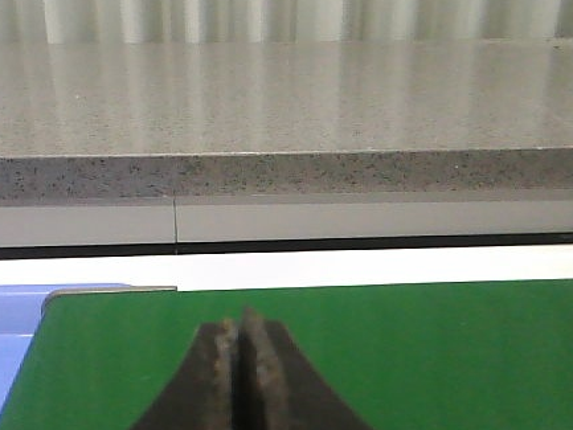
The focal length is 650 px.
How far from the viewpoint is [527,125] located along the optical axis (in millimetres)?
633

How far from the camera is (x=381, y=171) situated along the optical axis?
566mm

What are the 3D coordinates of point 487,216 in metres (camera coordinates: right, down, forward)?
(0.180, 0.001, 0.603)

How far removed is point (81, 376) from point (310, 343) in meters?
0.118

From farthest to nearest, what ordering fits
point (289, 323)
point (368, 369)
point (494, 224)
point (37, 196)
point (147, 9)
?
1. point (147, 9)
2. point (494, 224)
3. point (37, 196)
4. point (289, 323)
5. point (368, 369)

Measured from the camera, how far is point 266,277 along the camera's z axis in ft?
1.780

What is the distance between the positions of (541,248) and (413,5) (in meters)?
0.595

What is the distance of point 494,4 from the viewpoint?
108.8 centimetres

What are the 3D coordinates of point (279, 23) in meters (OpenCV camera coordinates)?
(-0.012, -0.320, 1.086)

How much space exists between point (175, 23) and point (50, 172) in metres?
0.617

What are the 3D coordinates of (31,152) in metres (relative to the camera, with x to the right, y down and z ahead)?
(-0.217, -0.053, 0.539)

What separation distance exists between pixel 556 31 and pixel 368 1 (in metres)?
0.309

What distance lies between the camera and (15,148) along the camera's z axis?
55.0 centimetres

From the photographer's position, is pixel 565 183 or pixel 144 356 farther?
pixel 565 183

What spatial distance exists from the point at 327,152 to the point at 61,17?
666 millimetres

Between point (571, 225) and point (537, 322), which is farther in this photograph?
point (571, 225)

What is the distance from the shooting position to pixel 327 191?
0.571 meters

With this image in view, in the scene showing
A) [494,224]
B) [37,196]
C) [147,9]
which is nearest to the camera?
[37,196]

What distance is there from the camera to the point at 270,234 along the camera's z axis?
59.1 centimetres

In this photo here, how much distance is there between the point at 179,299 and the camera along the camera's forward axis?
1.239 feet

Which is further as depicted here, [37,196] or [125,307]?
[37,196]

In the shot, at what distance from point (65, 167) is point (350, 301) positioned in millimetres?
286

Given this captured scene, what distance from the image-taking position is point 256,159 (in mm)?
551
